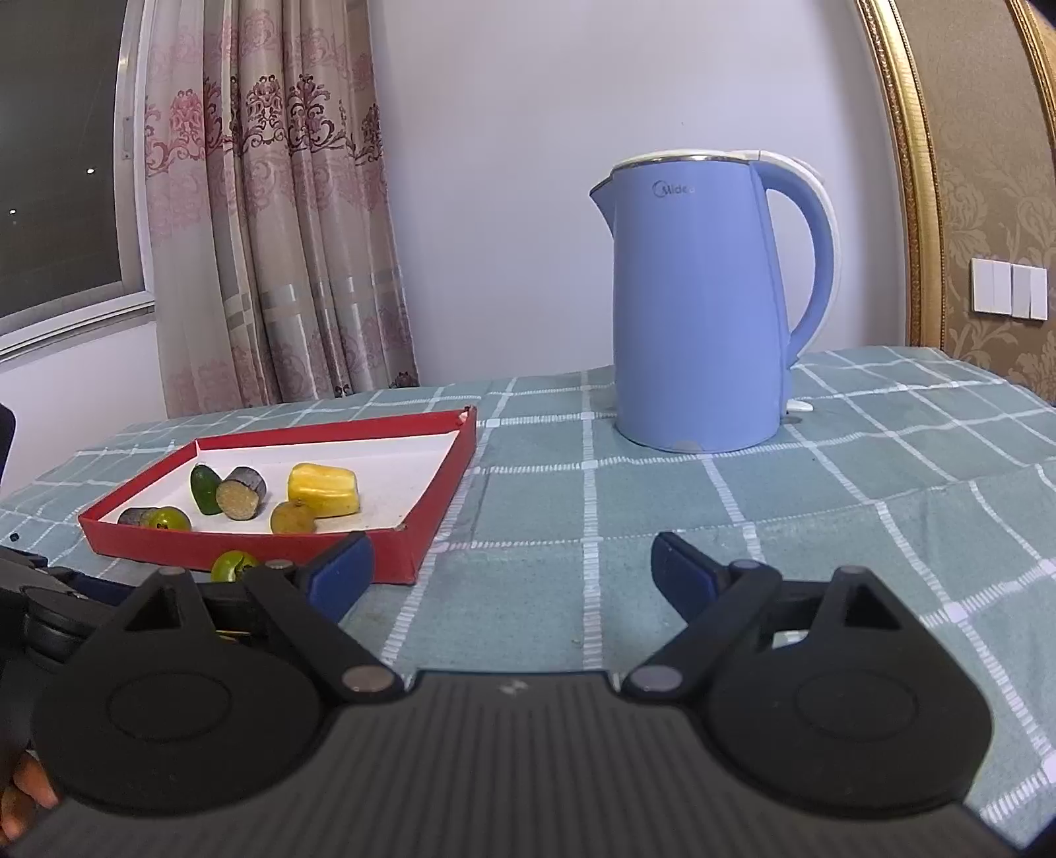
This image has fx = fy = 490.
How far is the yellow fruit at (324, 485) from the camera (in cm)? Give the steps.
Real span ≈ 3.5 cm
Edge pixels: (324, 465), (324, 517)
Apparent span = 517 - 465 = 52 px
Depth = focal length × real span / apparent span = 490 × 3.5 / 52 = 33.0 cm
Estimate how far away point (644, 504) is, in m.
0.300
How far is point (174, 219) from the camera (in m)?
0.779
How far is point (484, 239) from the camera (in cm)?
122.9
